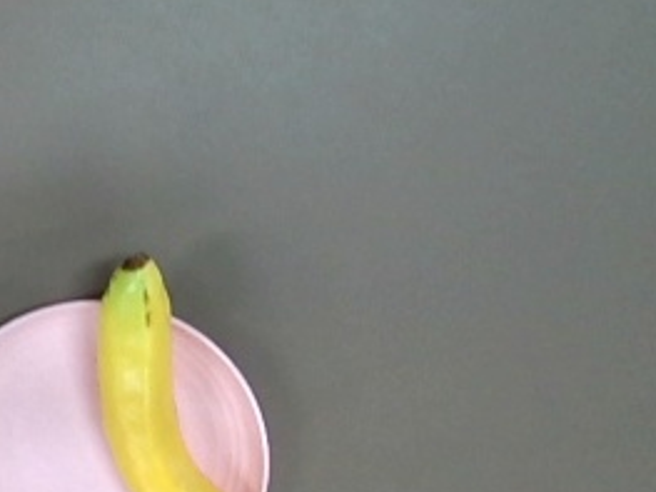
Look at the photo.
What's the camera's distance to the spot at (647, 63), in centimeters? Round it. Maybe 59 cm.
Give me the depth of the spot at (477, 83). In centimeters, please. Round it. About 57 cm.
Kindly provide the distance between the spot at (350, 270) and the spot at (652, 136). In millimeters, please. It's about 189 mm.
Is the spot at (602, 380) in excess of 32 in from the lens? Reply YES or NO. NO.
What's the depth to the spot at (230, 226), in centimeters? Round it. Around 55 cm.
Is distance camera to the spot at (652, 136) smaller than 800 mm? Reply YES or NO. YES.
